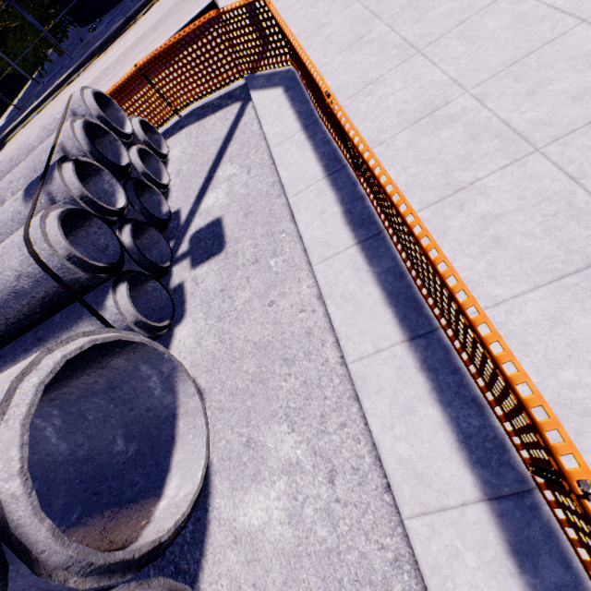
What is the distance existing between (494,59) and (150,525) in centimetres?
630

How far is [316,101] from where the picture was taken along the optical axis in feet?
14.8

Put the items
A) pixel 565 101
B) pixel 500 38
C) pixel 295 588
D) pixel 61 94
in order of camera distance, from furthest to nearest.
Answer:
1. pixel 61 94
2. pixel 500 38
3. pixel 565 101
4. pixel 295 588

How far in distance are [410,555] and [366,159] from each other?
309 centimetres

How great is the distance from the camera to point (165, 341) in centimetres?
441

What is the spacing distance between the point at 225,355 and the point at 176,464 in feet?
4.36

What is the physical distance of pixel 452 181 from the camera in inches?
125

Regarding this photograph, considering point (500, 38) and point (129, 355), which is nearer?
point (129, 355)

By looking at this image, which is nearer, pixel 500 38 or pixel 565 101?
pixel 565 101

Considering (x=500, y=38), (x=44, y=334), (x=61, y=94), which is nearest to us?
(x=500, y=38)

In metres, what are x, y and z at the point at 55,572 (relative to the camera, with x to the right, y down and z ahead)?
(-1.54, 1.77, 1.90)

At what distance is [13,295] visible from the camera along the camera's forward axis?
11.9 feet

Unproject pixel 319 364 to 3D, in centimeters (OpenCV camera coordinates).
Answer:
(26, 74, 318)

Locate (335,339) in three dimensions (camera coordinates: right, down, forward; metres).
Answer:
(0.44, 0.48, 3.21)

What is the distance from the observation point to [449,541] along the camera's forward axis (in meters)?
2.08

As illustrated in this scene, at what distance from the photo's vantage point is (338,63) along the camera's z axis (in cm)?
498

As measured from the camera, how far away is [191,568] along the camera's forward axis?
116 inches

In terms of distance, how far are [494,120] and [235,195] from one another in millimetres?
3686

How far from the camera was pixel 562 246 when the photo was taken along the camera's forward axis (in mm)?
2475

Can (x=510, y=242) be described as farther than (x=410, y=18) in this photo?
No

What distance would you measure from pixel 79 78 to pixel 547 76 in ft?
67.2

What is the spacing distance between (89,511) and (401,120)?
20.5 ft

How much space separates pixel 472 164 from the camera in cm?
314
